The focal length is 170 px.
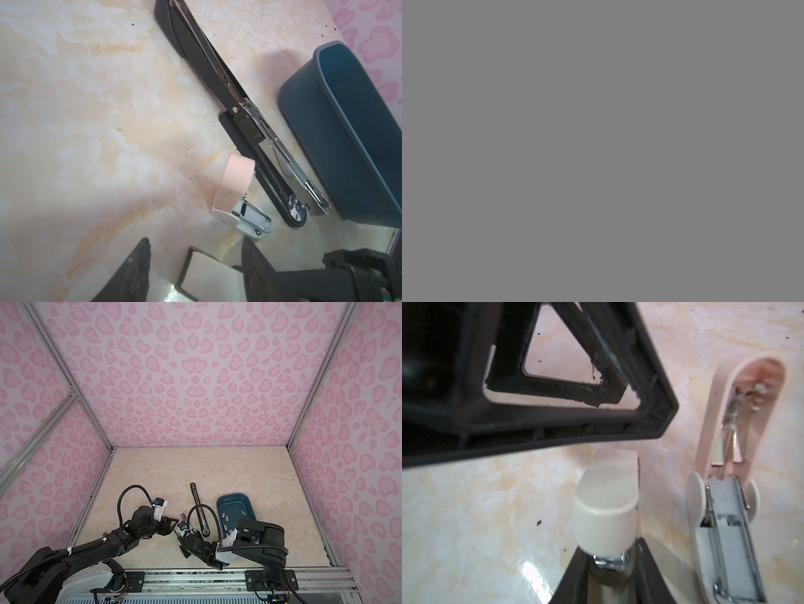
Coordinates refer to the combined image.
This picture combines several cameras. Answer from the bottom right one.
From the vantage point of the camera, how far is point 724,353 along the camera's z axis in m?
0.166

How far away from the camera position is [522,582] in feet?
0.329

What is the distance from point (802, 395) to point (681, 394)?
0.092 m

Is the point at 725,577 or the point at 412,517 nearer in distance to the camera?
the point at 725,577

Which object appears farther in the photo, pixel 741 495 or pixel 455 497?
pixel 455 497

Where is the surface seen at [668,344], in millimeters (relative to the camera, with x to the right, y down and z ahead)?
(74, -115, 187)

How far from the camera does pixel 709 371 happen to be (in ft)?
0.514

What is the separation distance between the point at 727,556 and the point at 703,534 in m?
0.012

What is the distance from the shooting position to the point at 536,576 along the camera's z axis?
101mm

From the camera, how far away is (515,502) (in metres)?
0.125

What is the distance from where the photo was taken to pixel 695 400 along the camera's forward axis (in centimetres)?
14.3

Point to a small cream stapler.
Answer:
[605, 511]

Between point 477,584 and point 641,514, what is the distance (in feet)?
0.347

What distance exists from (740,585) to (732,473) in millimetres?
47

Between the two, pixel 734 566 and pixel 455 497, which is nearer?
pixel 734 566

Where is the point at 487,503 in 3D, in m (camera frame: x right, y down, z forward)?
(-0.085, 0.034, 0.129)

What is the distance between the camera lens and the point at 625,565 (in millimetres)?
92

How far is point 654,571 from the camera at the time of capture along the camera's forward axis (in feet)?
0.223
